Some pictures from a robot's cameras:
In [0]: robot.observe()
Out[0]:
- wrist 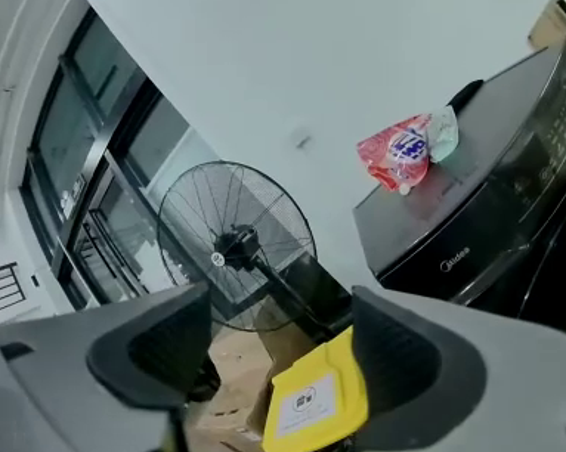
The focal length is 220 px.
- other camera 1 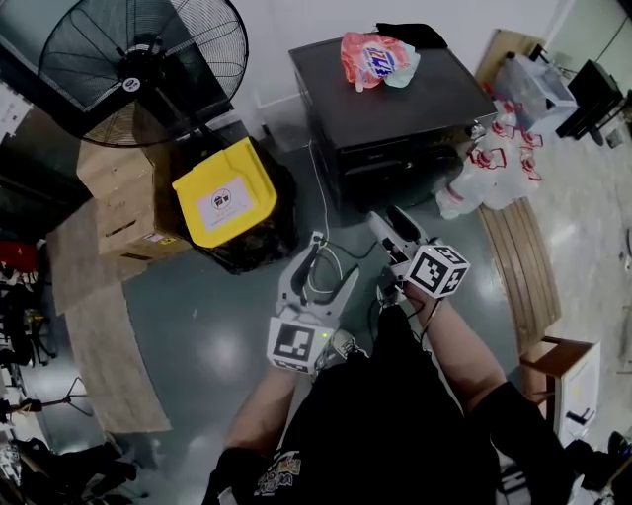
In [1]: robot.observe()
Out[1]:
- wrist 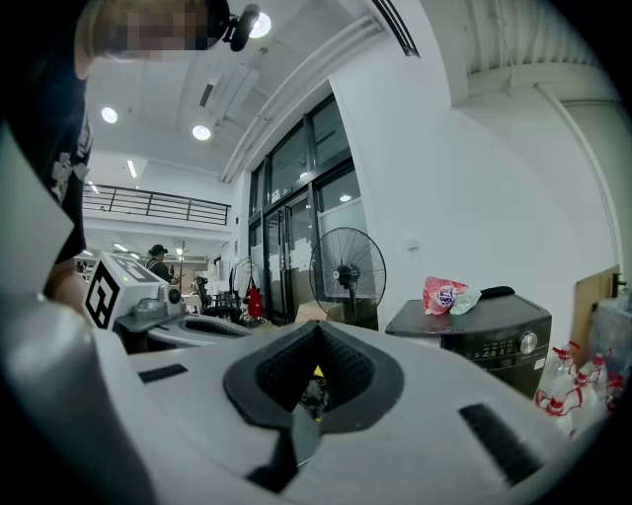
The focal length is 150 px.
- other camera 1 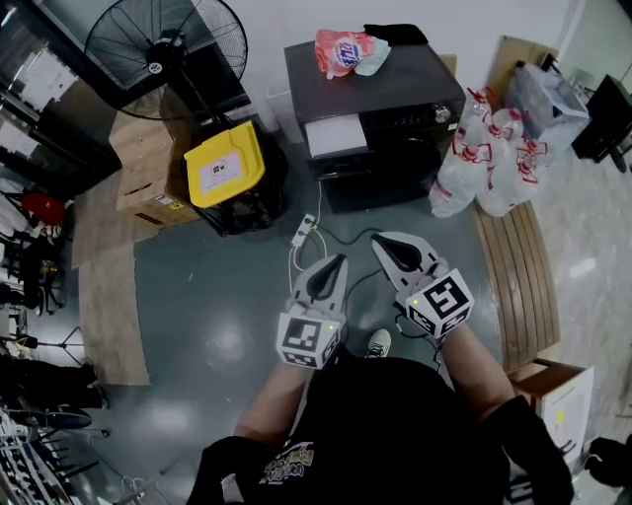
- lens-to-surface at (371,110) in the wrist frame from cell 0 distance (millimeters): 918
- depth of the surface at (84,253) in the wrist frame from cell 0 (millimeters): 2204
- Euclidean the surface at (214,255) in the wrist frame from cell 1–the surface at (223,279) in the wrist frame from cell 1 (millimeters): 1378
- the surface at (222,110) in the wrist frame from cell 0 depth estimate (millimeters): 1080
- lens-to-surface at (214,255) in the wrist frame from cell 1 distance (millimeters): 4670
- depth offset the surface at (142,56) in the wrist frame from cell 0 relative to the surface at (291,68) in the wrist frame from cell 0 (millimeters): 159
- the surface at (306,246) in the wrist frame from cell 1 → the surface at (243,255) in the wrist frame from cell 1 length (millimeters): 2173
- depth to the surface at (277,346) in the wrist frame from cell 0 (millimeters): 1216
